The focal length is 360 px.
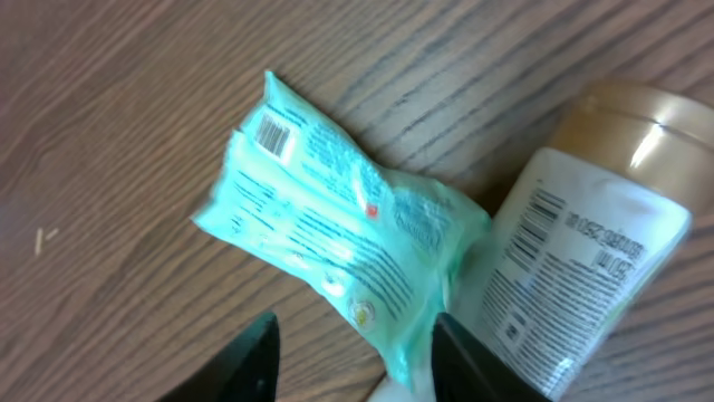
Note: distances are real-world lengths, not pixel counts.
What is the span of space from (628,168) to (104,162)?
25.6cm

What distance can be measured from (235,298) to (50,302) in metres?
0.150

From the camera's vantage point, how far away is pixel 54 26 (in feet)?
0.702

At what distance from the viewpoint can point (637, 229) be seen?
0.100 m

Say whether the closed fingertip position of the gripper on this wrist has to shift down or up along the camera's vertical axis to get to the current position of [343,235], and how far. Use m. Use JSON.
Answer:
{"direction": "up", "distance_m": 0.020}

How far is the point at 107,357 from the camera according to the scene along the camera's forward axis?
237 mm

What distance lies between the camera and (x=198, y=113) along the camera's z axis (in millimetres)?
194

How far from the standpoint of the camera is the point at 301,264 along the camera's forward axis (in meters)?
0.162

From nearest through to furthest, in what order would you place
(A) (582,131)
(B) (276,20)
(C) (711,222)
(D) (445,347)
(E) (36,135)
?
(D) (445,347)
(A) (582,131)
(C) (711,222)
(B) (276,20)
(E) (36,135)

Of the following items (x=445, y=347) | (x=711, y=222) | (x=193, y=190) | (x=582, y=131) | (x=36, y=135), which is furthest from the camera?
(x=36, y=135)

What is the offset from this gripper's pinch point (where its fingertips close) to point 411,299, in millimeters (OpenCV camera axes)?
(23, 6, 51)

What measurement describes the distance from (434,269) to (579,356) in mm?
53

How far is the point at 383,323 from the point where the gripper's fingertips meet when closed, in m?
0.059

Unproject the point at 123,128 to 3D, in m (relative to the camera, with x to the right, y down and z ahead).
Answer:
(-0.134, -0.041, 0.209)

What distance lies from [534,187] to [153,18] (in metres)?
0.207

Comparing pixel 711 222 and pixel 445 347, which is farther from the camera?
pixel 711 222

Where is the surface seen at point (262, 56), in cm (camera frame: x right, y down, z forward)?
(-4.5, -7.1, 17.9)

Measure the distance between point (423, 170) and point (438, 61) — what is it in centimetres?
4.7

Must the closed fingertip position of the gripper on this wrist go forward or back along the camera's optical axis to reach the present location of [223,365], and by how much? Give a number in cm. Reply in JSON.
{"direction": "back", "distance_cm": 3.0}

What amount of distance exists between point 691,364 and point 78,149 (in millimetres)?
329

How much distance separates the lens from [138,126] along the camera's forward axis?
206mm

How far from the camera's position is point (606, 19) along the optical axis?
5.39 inches

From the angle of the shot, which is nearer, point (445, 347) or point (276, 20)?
point (445, 347)

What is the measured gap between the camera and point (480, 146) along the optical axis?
0.511 ft

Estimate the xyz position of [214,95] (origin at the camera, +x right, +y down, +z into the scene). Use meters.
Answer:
(-0.073, -0.054, 0.189)

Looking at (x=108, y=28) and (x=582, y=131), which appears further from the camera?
(x=108, y=28)

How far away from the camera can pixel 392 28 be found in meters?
0.160
